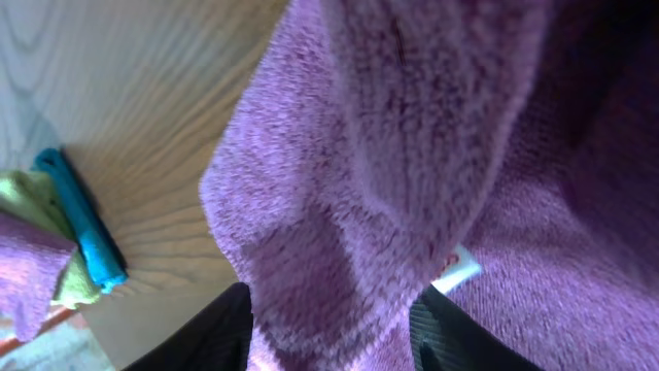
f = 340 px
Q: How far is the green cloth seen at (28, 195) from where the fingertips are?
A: 13.5 in.
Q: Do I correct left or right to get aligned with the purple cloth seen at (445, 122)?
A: Right.
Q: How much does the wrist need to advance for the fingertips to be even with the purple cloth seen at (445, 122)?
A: 0.4 in.
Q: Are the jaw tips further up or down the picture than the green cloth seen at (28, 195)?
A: Down.
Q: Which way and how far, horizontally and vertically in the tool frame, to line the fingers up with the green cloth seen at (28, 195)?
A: 10.7 in left; 2.5 in down.
